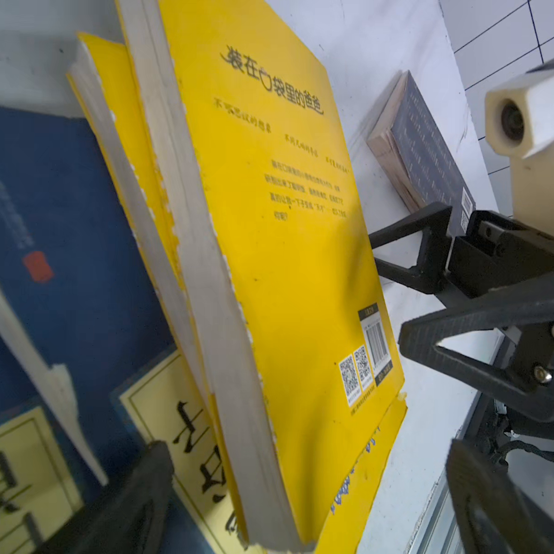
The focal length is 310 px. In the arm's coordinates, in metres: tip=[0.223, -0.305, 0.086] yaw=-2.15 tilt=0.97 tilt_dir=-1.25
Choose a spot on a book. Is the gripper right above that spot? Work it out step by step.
Book: pixel (406, 143)
Spot straight below the gripper: (293, 451)
Gap right in the picture ≈ 0.177 m
Gap up in the picture ≈ 0.209 m
Picture right, in the arm's axes = (cos(yaw), sin(yaw)) = (cos(-2.15), sin(-2.15)) = (-0.547, -0.837)
Picture up, in the arm's axes = (-sin(yaw), cos(yaw)) = (0.837, -0.547)
Move = gap right × picture right + gap up × picture up = 0.177 × (-0.547, -0.837) + 0.209 × (0.837, -0.547) = (0.078, -0.262) m
New position = tip + move = (0.223, -0.305) + (0.078, -0.262) = (0.301, -0.567) m
Distance to move = √(0.078² + (-0.262)²) = 0.273 m
Lined up (within 0.02 m)? 0.273 ≥ 0.02, so no
